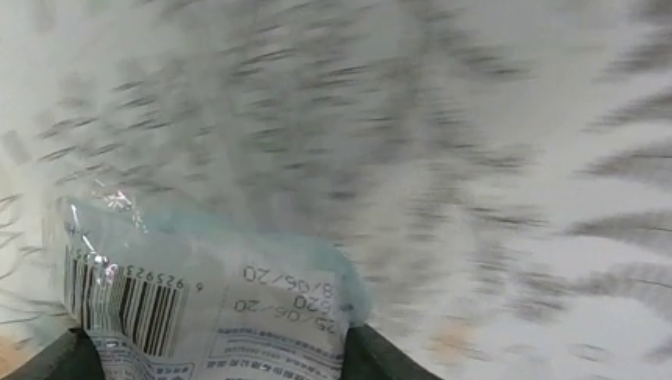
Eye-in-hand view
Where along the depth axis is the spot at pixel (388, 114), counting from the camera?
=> 16.2 centimeters
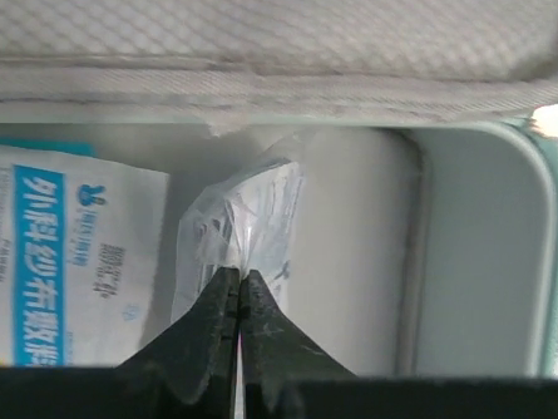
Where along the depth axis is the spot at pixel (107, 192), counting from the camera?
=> 18.2 centimeters
